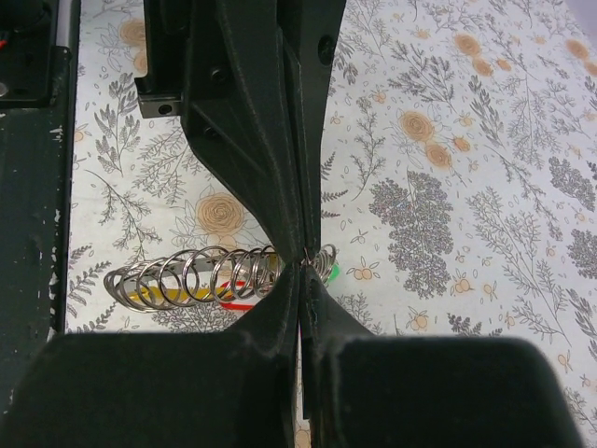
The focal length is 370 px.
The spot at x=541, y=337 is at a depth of 32.9 cm.
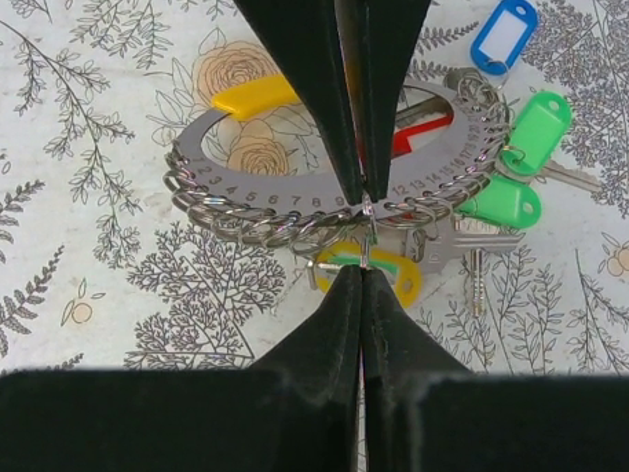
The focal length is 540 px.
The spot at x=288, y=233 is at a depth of 17.3 cm.
